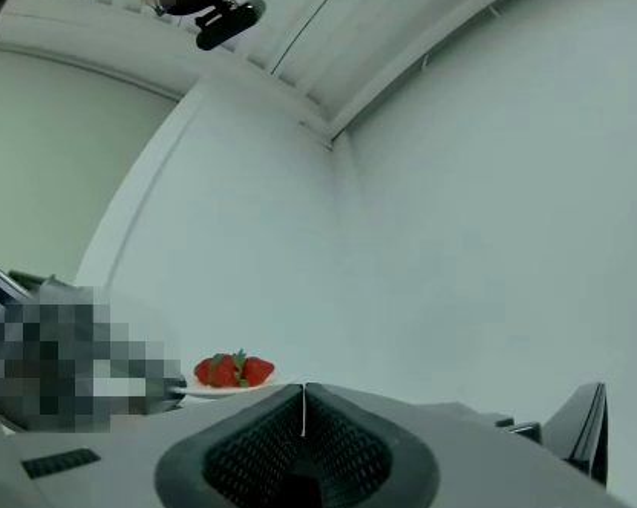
[request] Give the depth of pixel <374, 143> relative to the camera.
[reply] 140 centimetres
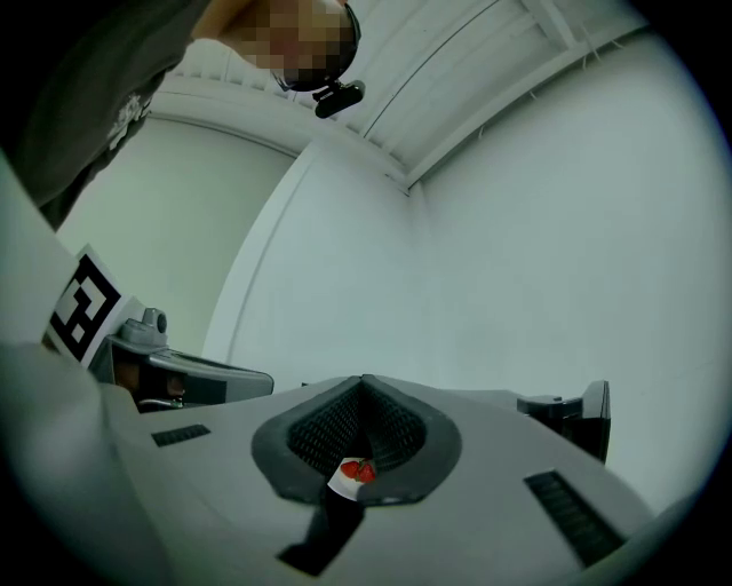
[request] Give the depth of pixel <472, 177> relative to the camera.
[reply] 101 centimetres
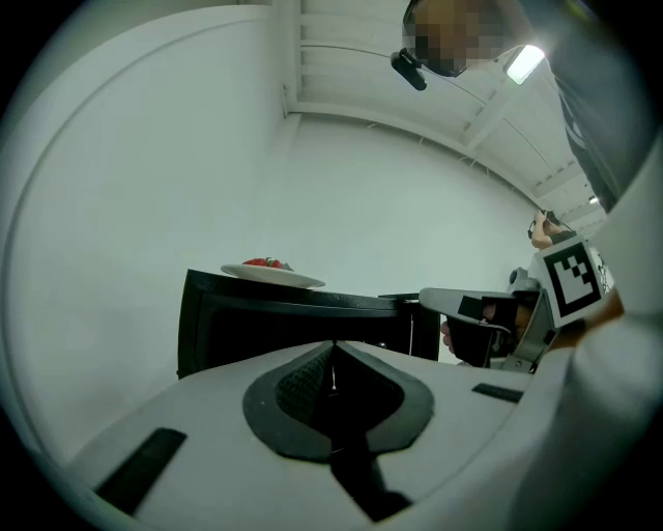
[request] Give the depth of pixel <376, 134> relative to the camera.
[reply] 128 centimetres
